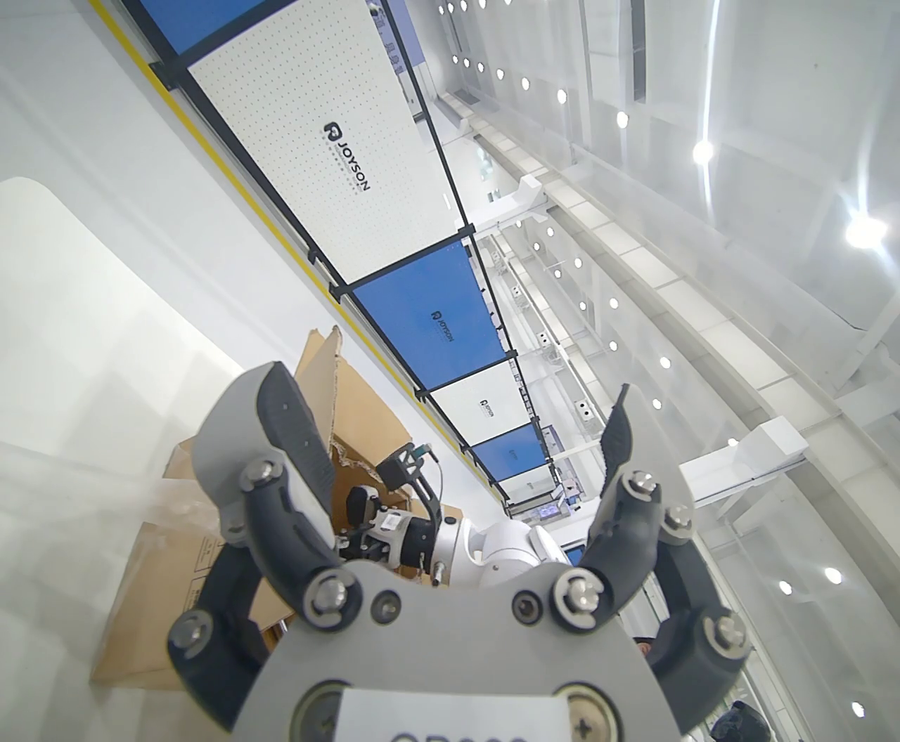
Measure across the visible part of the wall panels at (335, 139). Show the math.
True size: about 93.9 cm
Edge pixels: (265, 178), (406, 100)
Size in pixels = sqrt((406 - 265)^2 + (178 - 100)^2) = 161 px
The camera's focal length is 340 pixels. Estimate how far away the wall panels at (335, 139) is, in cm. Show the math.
Distance = focal length * true size / size in pixels = 340 * 93.9 / 161 = 198.3 cm
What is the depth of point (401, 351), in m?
3.142
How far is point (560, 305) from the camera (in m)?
8.374
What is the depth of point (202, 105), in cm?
165.3
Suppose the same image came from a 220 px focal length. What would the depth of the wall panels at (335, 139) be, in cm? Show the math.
Distance = focal length * true size / size in pixels = 220 * 93.9 / 161 = 128.3 cm
